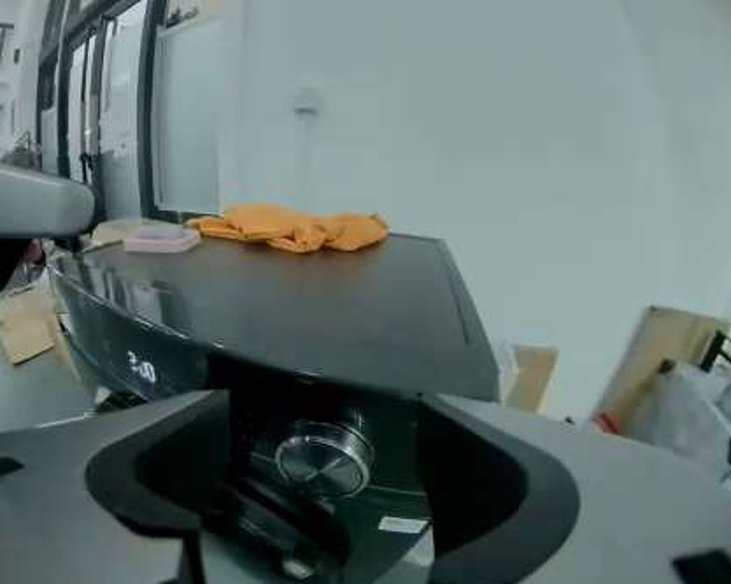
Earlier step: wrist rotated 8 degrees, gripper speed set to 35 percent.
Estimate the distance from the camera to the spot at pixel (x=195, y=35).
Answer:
~92.9 cm.
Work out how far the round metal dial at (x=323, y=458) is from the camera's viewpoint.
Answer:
~15.8 cm.
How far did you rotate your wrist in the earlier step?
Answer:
8 degrees
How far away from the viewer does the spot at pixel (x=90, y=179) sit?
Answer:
~138.5 cm.
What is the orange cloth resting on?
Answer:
The top of the dark appliance
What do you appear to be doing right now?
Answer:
Reaching to grip or turn a knob
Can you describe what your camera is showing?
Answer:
My open gripper is in front of a round metal knob on a dark appliance with a lit display, with an orange cloth and a small pale pink object on top, against a white wall with cardboard to the right.
